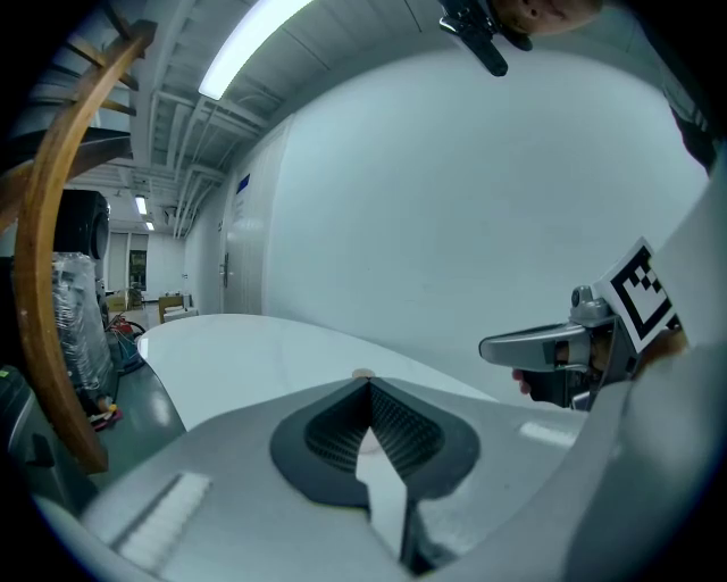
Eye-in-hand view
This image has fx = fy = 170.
The distance from the camera to the point at [368, 237] is 56.4 centimeters.
Depth comparison of the point at [391, 160] and the point at [276, 318]: the farther is the point at [276, 318].
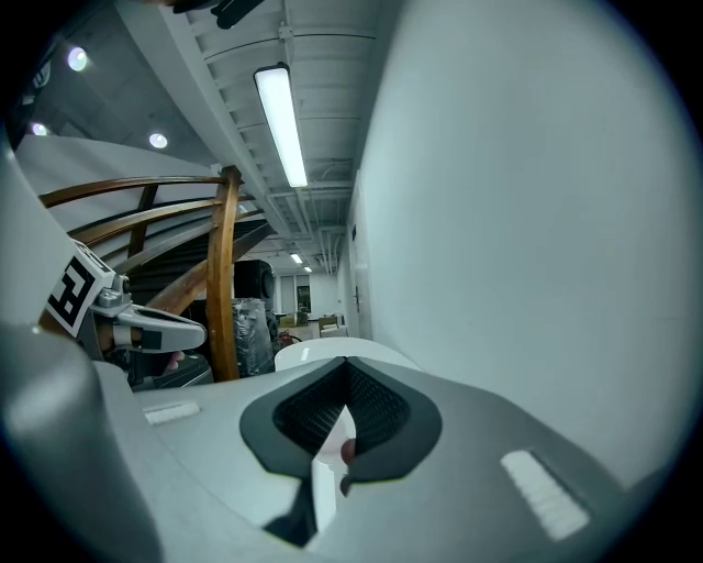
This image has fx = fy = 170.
The distance from the camera to the point at [322, 263] is 382.0 centimeters.
Depth comparison of the point at [231, 317] and the point at [409, 180]: the farther is the point at [231, 317].
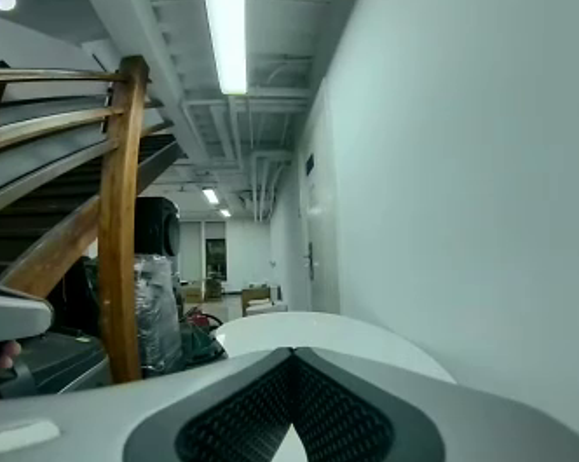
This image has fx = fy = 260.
The distance from the camera to the point at [379, 210] is 93.1 centimeters.
Depth comparison of the point at [288, 131] and the point at [332, 194]: the farther is the point at [288, 131].
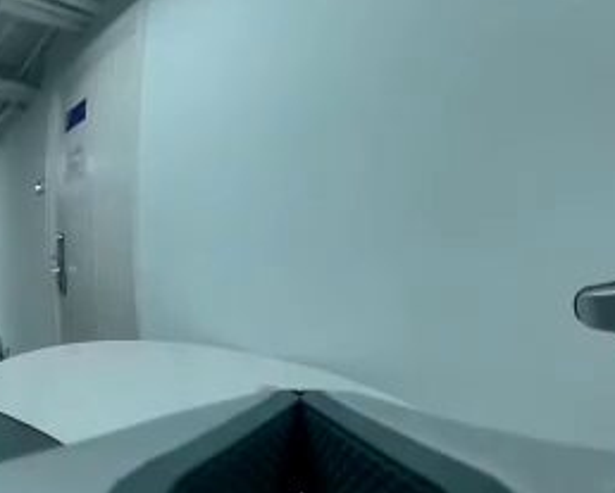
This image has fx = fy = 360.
The distance from the camera to the point at [122, 141] is 129.1 centimeters.
Depth comparison of the point at [270, 27] and the point at [425, 75]: the farther is the point at [270, 27].
